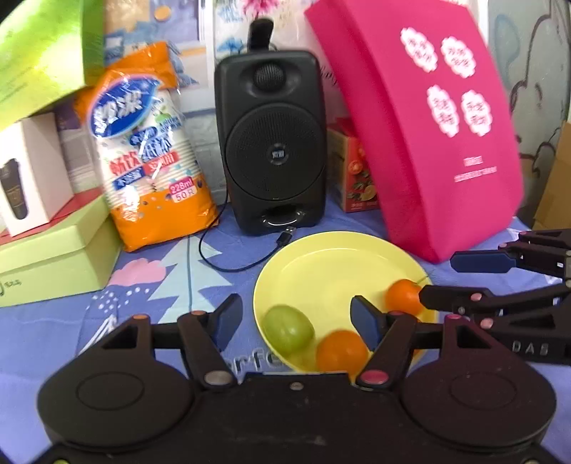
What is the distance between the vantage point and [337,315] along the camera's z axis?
0.825 feet

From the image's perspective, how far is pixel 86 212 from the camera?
0.805ft

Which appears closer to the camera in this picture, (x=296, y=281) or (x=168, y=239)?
(x=296, y=281)

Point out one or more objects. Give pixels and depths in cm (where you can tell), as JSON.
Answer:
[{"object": "green fruit", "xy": [288, 329], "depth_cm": 21.0}, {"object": "white box", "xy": [29, 174]}, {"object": "stemmed orange", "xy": [403, 297], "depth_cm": 22.5}, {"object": "black speaker", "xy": [271, 142], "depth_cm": 28.5}, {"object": "pink bag", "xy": [428, 135], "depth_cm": 26.4}, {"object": "yellow plate", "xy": [332, 263], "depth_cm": 30.3}]

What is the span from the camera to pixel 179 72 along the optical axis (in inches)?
12.01

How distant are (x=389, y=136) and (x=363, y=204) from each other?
0.133 meters

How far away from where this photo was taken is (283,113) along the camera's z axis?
0.271 m

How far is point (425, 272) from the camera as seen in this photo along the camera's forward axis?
0.922ft

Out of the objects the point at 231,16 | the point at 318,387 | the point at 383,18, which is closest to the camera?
the point at 318,387

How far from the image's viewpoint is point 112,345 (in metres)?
0.067

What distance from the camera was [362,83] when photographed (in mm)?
269

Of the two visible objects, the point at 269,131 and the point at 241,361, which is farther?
the point at 269,131

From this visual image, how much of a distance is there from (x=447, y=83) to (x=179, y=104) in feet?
1.244

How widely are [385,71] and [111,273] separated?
41.7 centimetres

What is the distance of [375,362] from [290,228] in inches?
11.23

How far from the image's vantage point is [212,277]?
29.4 centimetres

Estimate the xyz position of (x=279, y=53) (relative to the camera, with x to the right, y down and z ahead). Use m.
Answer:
(-0.018, -0.198, 0.241)

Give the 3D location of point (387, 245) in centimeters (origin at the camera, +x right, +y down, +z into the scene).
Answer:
(10.8, 1.2, 30.0)
